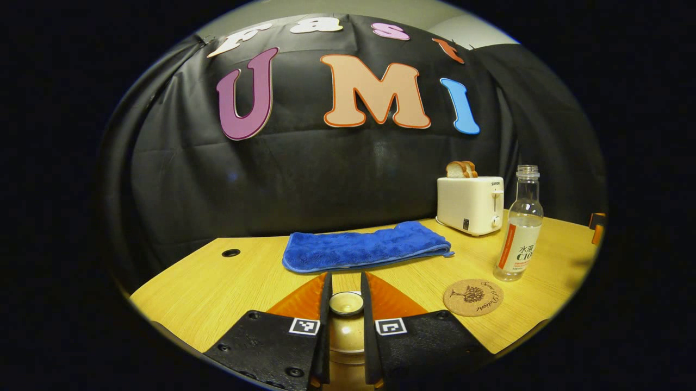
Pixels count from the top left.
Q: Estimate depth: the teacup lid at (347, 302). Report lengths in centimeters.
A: approx. 10.8 cm
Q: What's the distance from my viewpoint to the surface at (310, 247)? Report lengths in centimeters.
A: approx. 33.2 cm
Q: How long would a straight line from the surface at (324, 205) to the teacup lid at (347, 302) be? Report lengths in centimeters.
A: approx. 38.9 cm
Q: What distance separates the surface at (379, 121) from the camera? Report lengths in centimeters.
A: approx. 43.7 cm
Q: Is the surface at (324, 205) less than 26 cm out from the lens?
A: no
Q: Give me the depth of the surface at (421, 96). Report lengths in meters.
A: approx. 0.442 m
